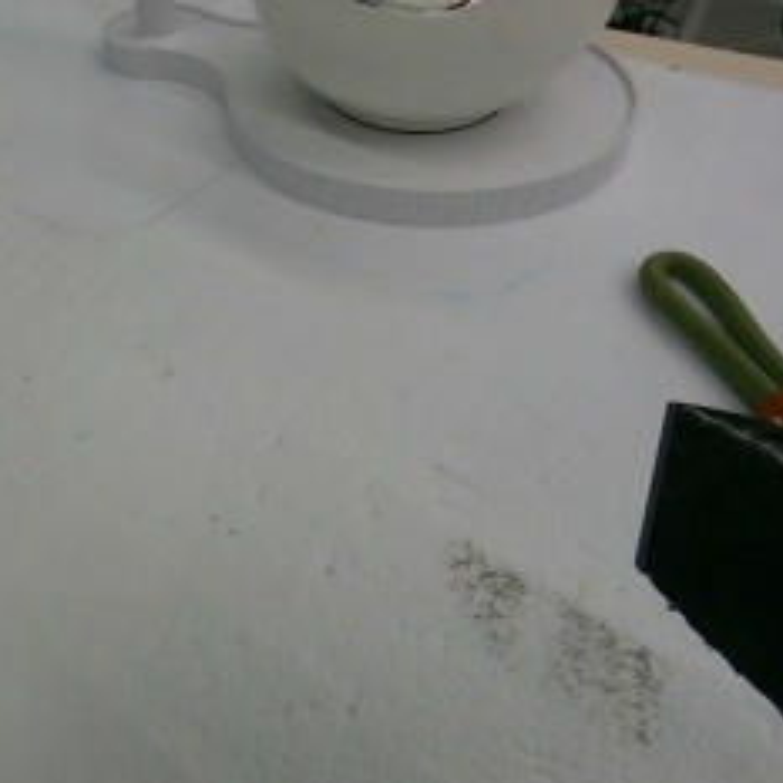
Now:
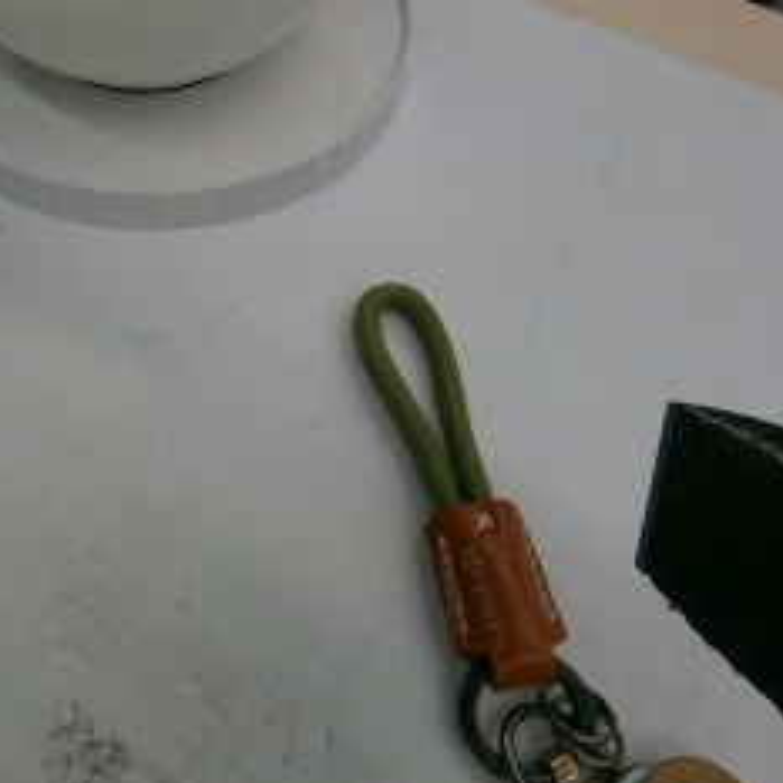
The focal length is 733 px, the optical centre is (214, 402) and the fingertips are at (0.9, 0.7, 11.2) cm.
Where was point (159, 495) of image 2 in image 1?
[500, 399]
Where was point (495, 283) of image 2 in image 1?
[756, 257]
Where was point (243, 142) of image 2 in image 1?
[517, 160]
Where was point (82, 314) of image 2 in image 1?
[400, 281]
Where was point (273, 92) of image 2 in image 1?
[532, 129]
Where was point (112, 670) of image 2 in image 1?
[491, 520]
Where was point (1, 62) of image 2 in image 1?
[308, 114]
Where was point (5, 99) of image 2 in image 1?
[314, 139]
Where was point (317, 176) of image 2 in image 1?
[579, 187]
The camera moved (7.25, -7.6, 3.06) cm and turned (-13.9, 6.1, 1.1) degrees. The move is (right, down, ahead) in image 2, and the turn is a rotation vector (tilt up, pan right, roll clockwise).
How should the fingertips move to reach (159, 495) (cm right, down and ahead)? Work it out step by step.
In image 1: (500, 399)
Lens distortion: small
With the camera's turn undone = (500, 399) rotated by (13.9, -6.1, -1.1) degrees = (419, 216)
Parallax in y = 216 - 495 = -279 px
Pixels from centre = 216 - 402 = -186 px
Depth = (focal length * move down - pixels from centre * move ahead) / parallax = (733 * (-7.6) - (-186) * 3.06) / (-279) = (-5570.8 - (-569.16)) / (-279) = -5001.64 / (-279) = 17.9 cm
Right of the camera = (x - centre x) * depth / focal length = (159 - 214) * 17.9 / 733 = -1.3 cm
Down from the camera = (y - centre y) * depth / focal length = (495 - 402) * 17.9 / 733 = 2.3 cm
Offset = (right, down, depth) - fingertips = (-1.3, 2.3, 17.9) - (0.9, 0.7, 11.2) = (-2.2, 1.6, 6.7) cm
Between the fingers? no
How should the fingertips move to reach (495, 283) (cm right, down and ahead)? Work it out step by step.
In image 1: (756, 257)
Lens distortion: small
With the camera's turn undone = (756, 257) rotated by (13.9, -6.1, -1.1) degrees = (676, 67)
Parallax in y = 67 - 283 = -216 px
Pixels from centre = 67 - 402 = -335 px
Depth = (focal length * move down - pixels from centre * move ahead) / parallax = (733 * (-7.6) - (-335) * 3.06) / (-216) = (-5570.8 - (-1025.1)) / (-216) = -4545.7 / (-216) = 21.0 cm
Right of the camera = (x - centre x) * depth / focal length = (495 - 214) * 21.0 / 733 = 8.1 cm
Down from the camera = (y - centre y) * depth / focal length = (283 - 402) * 21.0 / 733 = -3.4 cm
Offset = (right, down, depth) - fingertips = (8.1, -3.4, 21.0) - (0.9, 0.7, 11.2) = (7.2, -4.1, 9.8) cm
Between the fingers? no
